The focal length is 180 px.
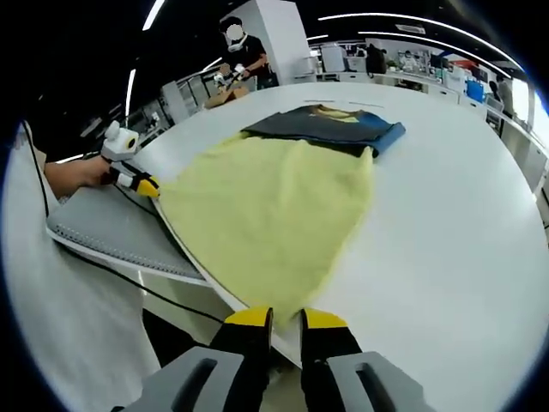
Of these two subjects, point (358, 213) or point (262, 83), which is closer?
point (358, 213)

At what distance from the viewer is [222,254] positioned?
0.17 m

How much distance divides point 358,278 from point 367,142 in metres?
0.18

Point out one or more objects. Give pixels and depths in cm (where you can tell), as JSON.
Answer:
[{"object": "yellow-green garment", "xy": [274, 215], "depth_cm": 18.3}, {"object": "white table", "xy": [463, 258]}, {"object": "black cable", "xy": [129, 279]}, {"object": "person", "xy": [240, 52]}]

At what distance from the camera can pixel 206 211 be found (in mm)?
220

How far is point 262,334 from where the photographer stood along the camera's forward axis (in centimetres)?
7.3

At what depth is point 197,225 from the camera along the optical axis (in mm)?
206

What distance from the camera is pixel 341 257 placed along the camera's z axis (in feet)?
0.45

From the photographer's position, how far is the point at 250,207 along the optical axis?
0.661 ft

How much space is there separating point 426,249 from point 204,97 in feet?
21.45

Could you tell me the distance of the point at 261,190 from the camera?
0.710 feet

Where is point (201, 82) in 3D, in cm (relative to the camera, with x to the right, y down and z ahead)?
(-260.1, -451.2, 416.3)

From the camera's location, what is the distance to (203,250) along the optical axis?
0.576 ft

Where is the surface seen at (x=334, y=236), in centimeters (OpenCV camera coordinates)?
(4.4, 1.2, 14.8)

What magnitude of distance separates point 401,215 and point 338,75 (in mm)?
2560

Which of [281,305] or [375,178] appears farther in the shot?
[375,178]

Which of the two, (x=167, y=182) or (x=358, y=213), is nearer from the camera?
(x=358, y=213)

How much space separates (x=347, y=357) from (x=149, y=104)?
6.69 metres
